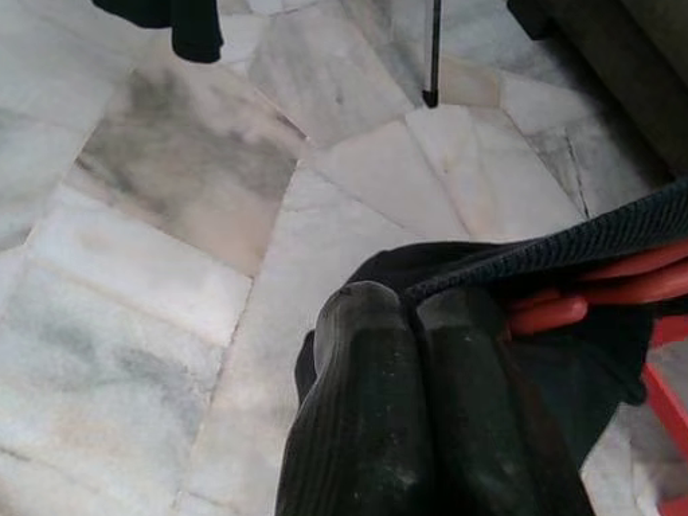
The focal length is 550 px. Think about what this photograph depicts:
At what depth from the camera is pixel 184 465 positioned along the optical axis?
677mm

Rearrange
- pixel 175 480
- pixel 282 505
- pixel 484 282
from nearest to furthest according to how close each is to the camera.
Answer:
1. pixel 282 505
2. pixel 484 282
3. pixel 175 480

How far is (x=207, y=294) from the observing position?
2.581 ft

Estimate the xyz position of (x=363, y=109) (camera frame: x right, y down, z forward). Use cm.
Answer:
(3.8, -27.7, 102.4)

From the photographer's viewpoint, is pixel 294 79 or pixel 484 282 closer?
pixel 484 282

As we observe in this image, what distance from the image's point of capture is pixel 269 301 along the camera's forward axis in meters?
0.81

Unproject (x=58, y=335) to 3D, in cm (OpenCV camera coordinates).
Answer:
(-36.9, 10.1, 71.4)

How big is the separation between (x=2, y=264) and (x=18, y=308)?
0.230ft

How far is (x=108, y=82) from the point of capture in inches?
36.23

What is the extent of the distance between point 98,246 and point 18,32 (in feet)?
1.40

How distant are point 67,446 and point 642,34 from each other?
1.17m

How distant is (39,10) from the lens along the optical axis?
95.7 cm

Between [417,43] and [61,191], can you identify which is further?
[417,43]

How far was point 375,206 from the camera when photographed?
3.052ft

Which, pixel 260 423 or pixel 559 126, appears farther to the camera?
pixel 559 126

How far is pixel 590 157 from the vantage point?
1.12 metres

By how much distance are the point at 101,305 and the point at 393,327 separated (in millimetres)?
751

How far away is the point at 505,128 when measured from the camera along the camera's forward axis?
1099mm

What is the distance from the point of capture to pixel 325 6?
1133 millimetres

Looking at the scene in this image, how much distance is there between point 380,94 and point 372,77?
1.74 inches

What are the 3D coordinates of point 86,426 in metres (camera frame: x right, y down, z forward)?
(-0.316, 0.208, 0.671)

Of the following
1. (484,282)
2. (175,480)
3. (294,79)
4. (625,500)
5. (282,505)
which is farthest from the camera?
(294,79)

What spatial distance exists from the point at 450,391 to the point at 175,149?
892 mm
